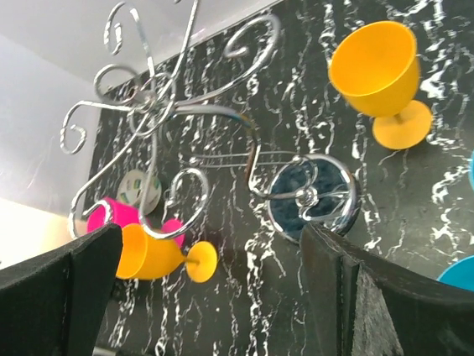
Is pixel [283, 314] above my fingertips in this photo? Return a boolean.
False
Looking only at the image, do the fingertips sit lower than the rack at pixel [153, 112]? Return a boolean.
True
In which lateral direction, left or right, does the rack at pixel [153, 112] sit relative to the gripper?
left
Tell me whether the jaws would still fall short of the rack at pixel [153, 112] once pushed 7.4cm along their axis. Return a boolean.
True
